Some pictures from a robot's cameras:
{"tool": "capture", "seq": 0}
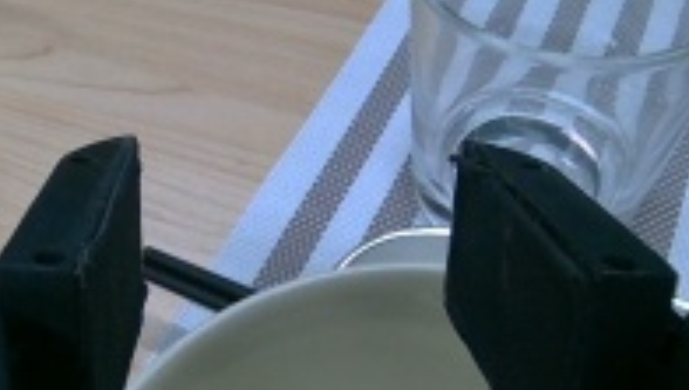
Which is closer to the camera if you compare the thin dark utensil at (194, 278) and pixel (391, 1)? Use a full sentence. Of the thin dark utensil at (194, 278) and pixel (391, 1), the camera is closer to the thin dark utensil at (194, 278).
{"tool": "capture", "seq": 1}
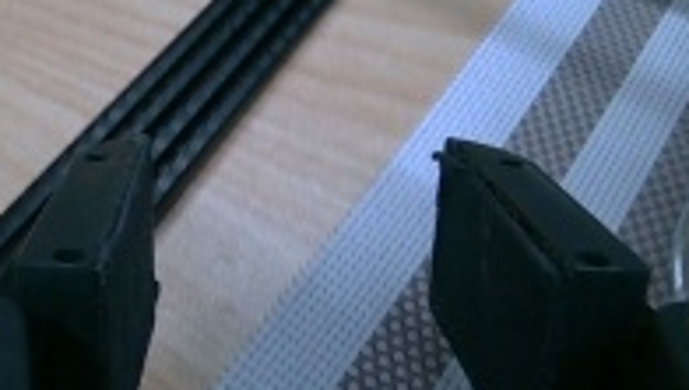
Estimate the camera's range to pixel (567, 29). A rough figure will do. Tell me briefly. In camera coordinates, pixel (567, 29) has a depth of 0.16 meters.
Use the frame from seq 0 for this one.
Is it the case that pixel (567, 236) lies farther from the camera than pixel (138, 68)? no
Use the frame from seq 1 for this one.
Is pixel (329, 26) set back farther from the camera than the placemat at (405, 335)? yes
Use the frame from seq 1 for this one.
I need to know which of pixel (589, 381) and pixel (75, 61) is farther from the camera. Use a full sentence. Comparing pixel (75, 61) and pixel (589, 381), the more distant object is pixel (75, 61).
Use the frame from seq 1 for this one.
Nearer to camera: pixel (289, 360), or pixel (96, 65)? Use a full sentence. Comparing how far pixel (289, 360) and pixel (96, 65) are from the camera, the nearer is pixel (289, 360).
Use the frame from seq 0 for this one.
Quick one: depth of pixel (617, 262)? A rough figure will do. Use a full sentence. From where the picture was taken, pixel (617, 262) is about 0.08 meters away.
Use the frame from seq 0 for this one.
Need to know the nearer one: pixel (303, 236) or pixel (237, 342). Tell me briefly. Depth-wise, of pixel (303, 236) and pixel (237, 342), the nearer is pixel (237, 342).
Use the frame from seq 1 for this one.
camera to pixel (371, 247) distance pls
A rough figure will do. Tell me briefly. The camera depth at pixel (371, 247) is 0.13 meters.
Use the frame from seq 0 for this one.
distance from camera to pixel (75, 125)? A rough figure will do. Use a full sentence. From where the picture was taken, pixel (75, 125) is about 0.27 meters away.
